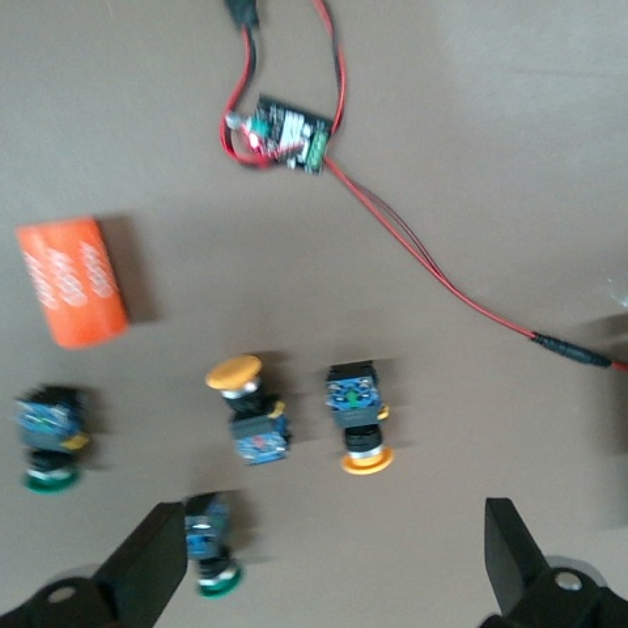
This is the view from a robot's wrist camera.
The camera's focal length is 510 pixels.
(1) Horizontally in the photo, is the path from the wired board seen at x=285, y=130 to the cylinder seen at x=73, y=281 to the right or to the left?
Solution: Left.
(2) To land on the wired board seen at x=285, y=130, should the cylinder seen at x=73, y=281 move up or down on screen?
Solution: Up.
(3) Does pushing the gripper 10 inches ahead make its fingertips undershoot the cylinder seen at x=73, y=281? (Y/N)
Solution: N.
